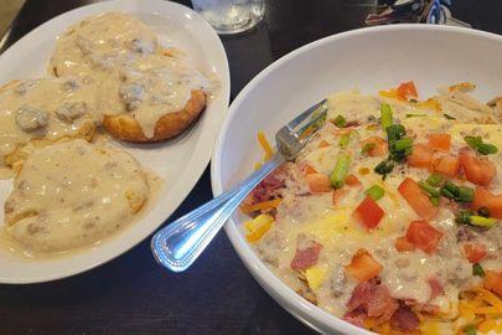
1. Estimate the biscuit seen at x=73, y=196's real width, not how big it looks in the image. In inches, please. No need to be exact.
4 in
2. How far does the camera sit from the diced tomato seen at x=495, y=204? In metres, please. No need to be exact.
0.37 m
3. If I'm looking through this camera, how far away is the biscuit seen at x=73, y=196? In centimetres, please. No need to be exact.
46 cm
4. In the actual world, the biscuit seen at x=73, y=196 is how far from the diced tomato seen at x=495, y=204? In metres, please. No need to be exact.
0.27 m
